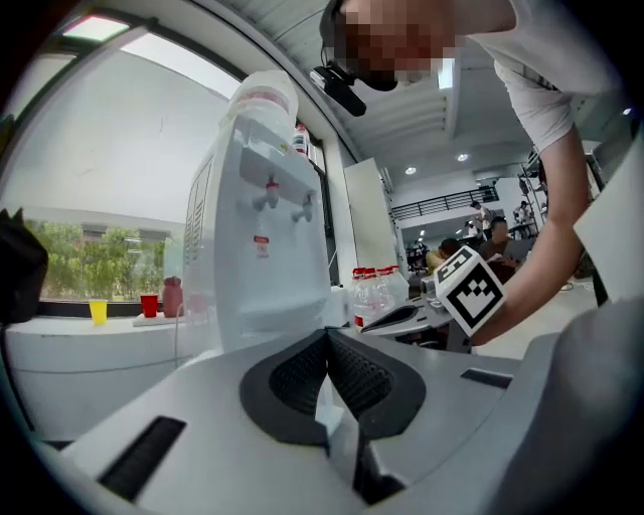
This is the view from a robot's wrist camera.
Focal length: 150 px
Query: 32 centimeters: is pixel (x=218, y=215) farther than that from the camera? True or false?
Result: False.
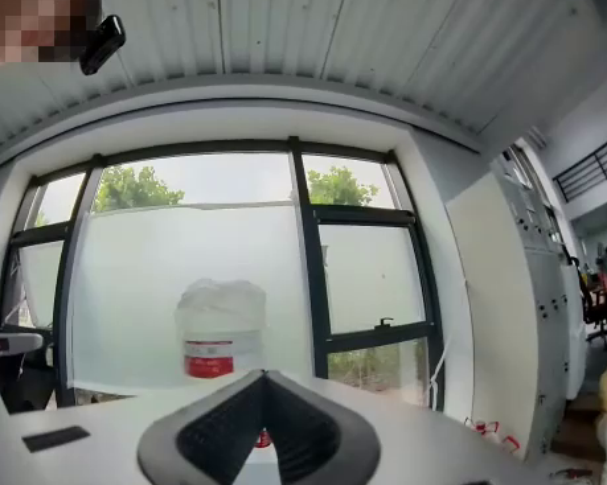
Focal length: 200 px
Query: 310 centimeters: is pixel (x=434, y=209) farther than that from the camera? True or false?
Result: False.
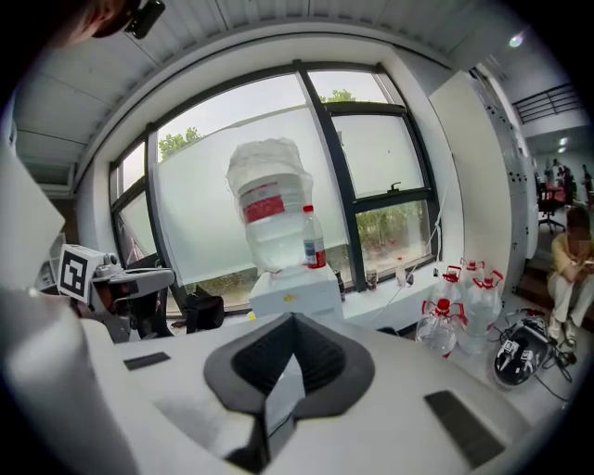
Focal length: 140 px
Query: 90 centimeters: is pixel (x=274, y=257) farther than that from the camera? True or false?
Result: False.
